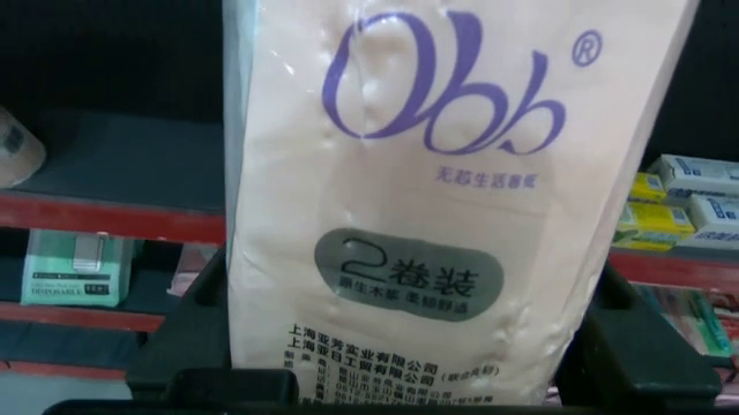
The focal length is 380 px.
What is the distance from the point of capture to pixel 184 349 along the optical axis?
0.07 metres

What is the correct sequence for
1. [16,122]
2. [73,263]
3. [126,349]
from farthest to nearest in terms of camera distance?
[126,349], [73,263], [16,122]

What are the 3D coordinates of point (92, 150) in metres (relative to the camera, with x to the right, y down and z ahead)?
(-0.340, -0.069, 0.459)

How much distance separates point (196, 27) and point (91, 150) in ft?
0.66

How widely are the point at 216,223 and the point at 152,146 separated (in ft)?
0.47

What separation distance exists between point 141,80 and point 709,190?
28.01 inches

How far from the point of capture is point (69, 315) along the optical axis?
0.74m

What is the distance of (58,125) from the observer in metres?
0.47

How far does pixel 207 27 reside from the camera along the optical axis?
419 millimetres

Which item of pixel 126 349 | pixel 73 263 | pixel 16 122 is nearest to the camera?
pixel 16 122

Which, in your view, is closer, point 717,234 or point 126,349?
point 717,234

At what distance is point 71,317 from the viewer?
2.435 feet

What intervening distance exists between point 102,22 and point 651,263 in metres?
0.70

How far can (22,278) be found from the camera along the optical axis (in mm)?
770

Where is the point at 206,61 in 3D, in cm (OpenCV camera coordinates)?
(-19.4, -17.3, 44.6)

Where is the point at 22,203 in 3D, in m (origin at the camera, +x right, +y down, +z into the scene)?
(-0.391, -0.003, 0.420)

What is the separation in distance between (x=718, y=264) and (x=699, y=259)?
0.02m

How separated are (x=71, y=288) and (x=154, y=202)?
1.587 feet

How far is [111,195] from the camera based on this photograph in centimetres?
42.8

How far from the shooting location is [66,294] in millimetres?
729

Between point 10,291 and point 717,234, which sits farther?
point 10,291

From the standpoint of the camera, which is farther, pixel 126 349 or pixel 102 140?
pixel 126 349

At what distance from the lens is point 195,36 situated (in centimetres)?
42.5
